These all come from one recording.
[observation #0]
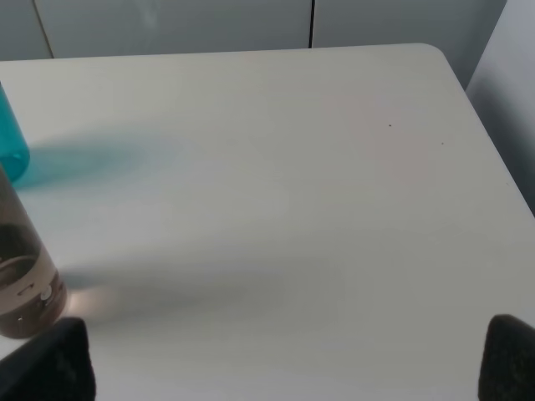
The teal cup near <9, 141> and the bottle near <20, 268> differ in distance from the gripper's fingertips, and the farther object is the teal cup.
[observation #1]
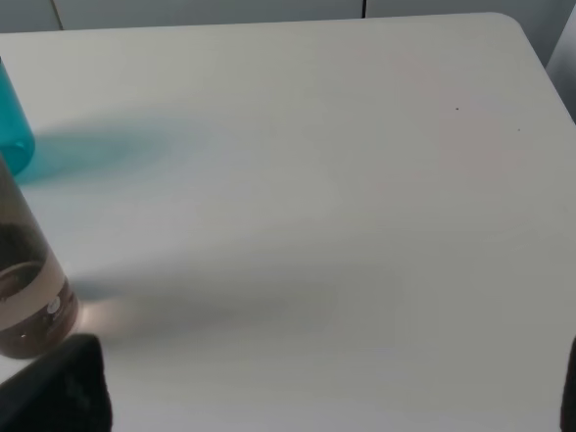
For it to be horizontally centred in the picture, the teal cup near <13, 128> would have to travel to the right.
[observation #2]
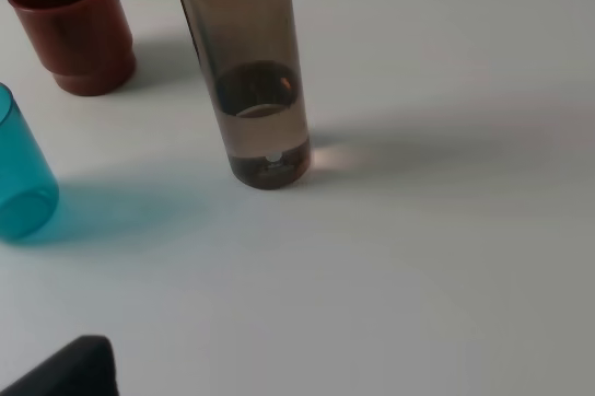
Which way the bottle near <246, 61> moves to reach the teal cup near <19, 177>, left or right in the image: left.
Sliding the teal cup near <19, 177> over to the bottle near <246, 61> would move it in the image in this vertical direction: up.
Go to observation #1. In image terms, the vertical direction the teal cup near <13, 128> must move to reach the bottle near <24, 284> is down.
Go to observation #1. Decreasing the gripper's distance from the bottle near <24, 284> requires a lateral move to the left.
